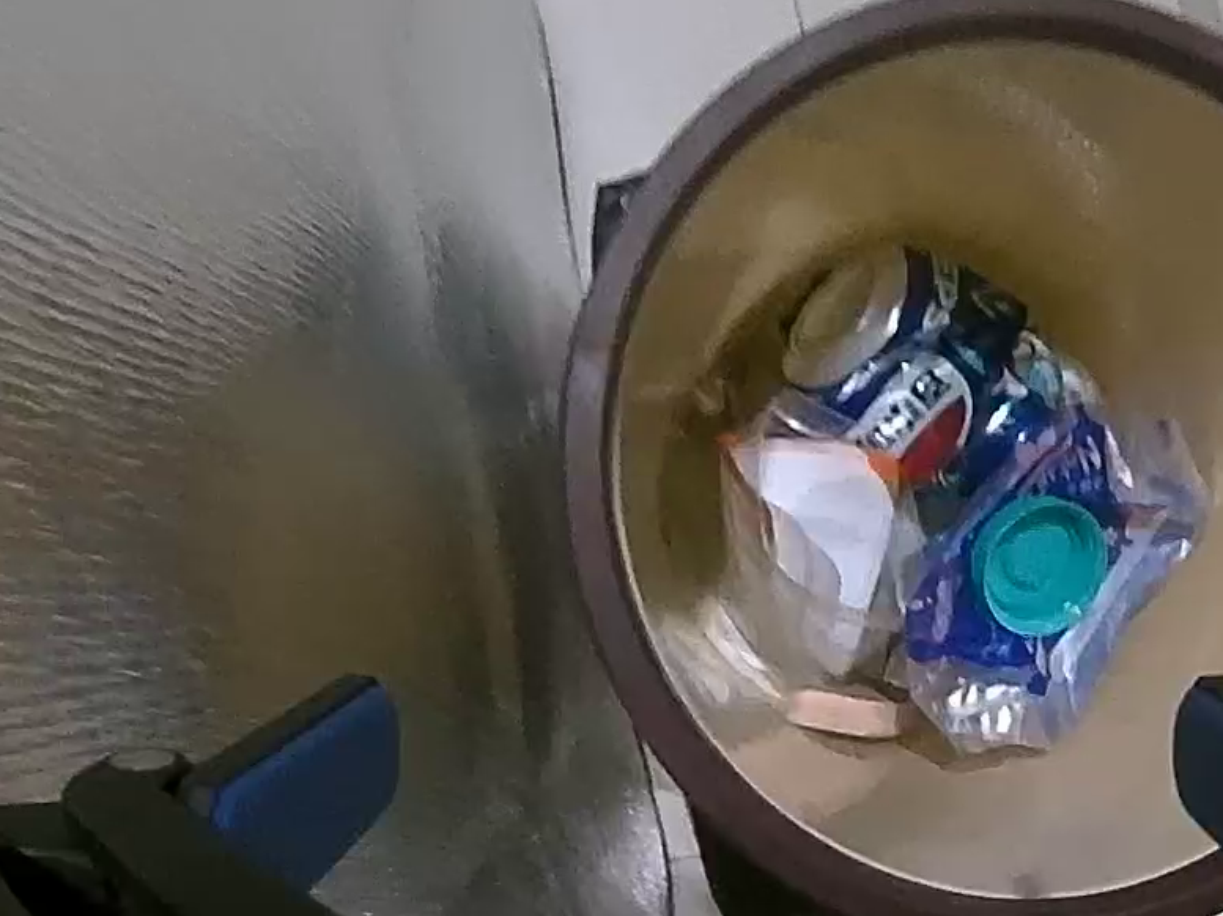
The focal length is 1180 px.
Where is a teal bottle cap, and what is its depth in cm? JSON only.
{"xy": [1038, 556], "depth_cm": 41.6}
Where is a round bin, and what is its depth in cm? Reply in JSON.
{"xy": [1195, 236], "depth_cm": 35.8}
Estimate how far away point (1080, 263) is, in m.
0.42
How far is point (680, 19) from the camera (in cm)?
81.0
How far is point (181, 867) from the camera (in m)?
0.07
